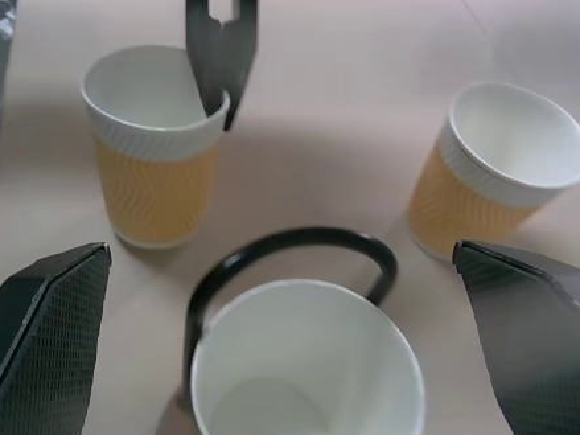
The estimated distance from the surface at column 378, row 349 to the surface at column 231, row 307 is 5.7 cm.
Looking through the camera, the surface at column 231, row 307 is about 19.1 cm away.
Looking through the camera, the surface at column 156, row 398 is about 22.9 cm away.
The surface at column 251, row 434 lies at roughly 22.5 cm from the camera.
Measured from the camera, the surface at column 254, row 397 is 23.3 cm away.
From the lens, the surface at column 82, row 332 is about 8.3 cm away.
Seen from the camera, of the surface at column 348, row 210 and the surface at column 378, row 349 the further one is the surface at column 348, row 210.
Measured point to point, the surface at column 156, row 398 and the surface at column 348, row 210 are 15.5 cm apart.
